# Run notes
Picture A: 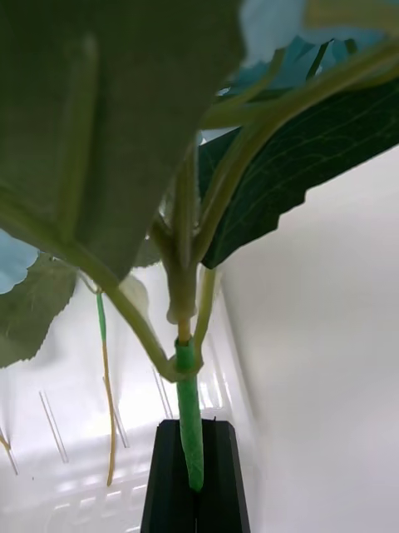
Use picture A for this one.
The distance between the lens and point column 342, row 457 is 32.6 centimeters.
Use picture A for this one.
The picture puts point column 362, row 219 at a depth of 29.3 centimeters.
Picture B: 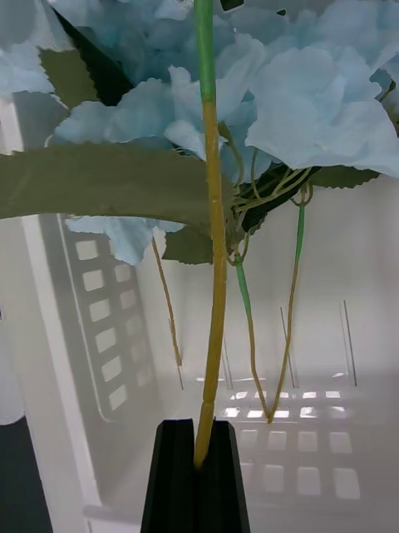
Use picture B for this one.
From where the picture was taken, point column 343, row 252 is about 26.0 centimeters away.
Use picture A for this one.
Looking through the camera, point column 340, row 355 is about 31.1 centimeters away.
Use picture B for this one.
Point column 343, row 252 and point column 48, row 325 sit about 23.3 centimeters from each other.
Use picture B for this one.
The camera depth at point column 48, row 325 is 23.7 centimeters.
